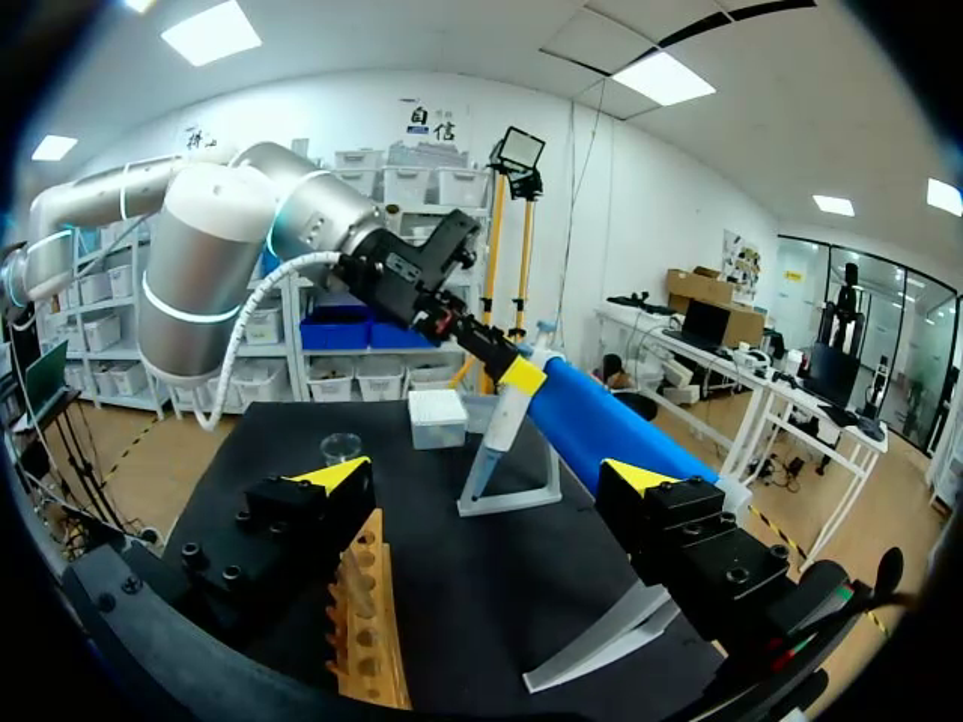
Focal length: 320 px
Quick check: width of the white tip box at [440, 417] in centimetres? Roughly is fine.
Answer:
10 cm
